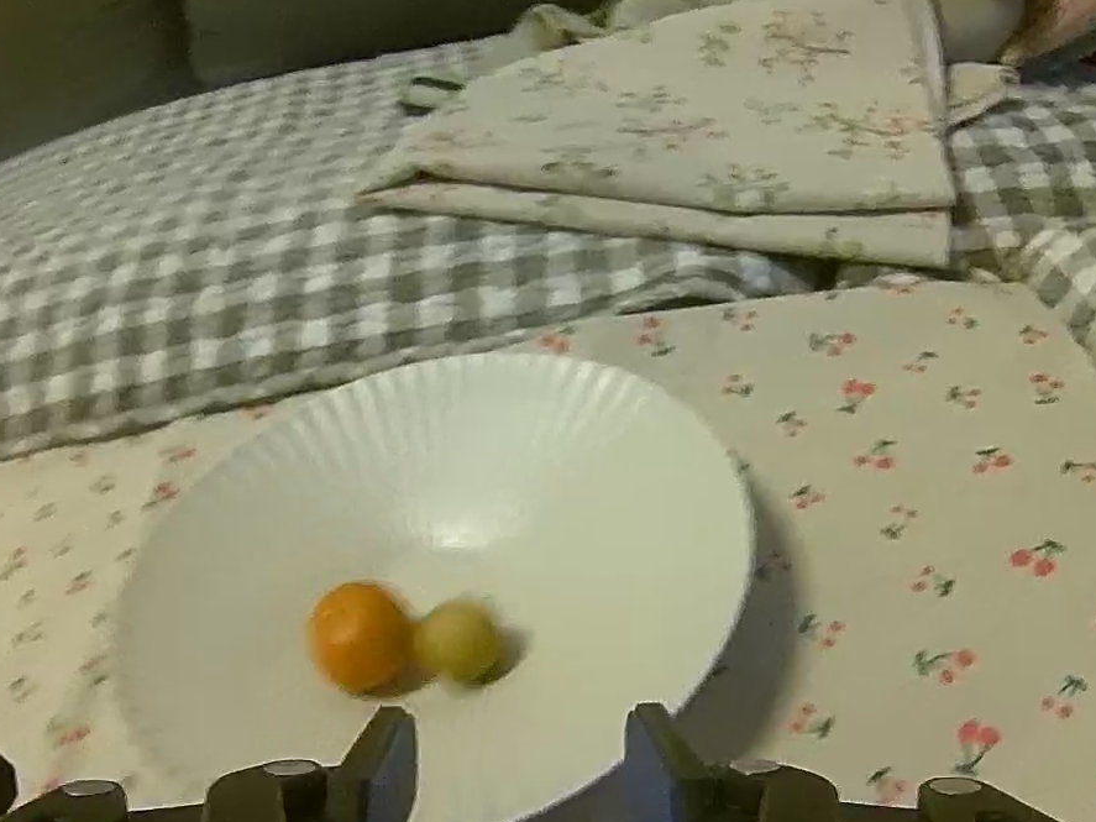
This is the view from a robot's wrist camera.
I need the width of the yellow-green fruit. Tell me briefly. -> Close to 1 inch.
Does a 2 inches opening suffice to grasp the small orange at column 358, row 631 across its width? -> Yep.
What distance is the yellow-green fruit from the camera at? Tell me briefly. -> Maybe 11 inches.
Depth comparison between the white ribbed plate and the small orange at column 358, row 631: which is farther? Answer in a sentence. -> That would be the white ribbed plate.
